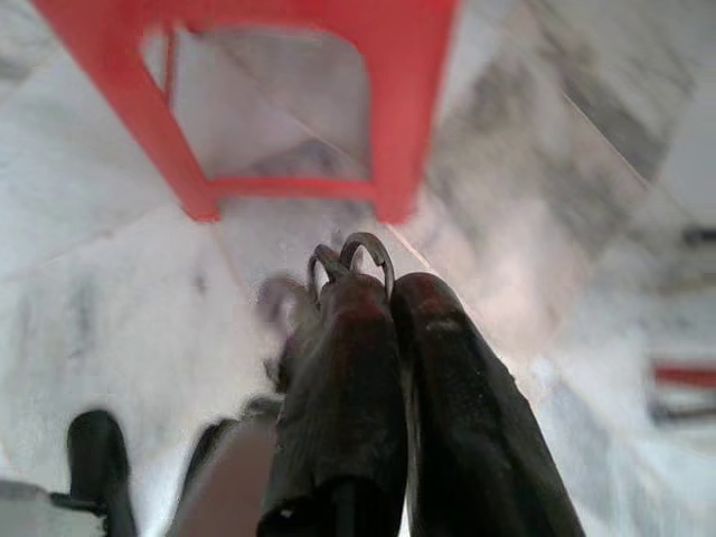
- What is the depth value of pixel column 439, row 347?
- Approximately 6.7 cm.
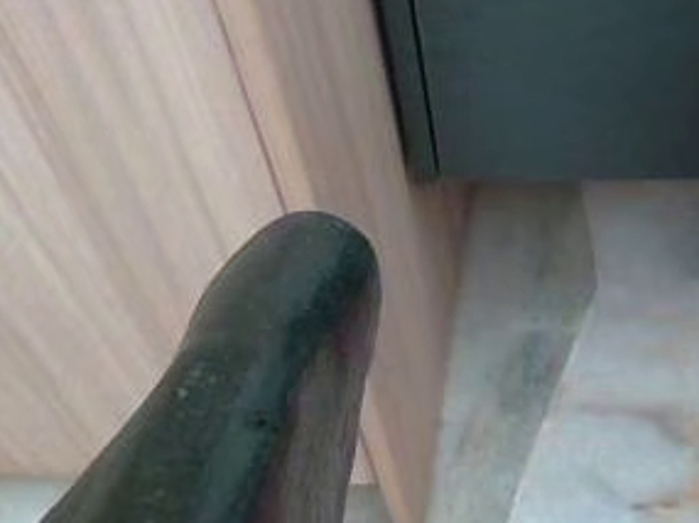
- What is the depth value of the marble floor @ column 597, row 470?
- Approximately 76.1 cm.
